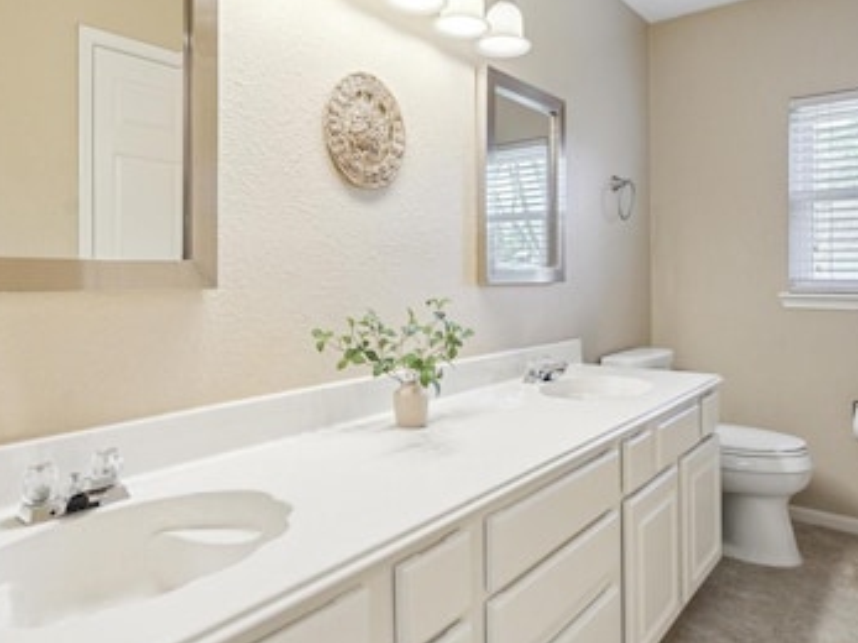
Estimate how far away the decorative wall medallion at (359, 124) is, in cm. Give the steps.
Edges: (362, 71), (363, 192)
True size: about 31.7 cm
Size in pixels = sqrt((363 - 362)^2 + (192 - 71)^2) = 121 px
Focal length: about 650 px
Depth = focal length * true size / size in pixels = 650 * 31.7 / 121 = 170.3 cm
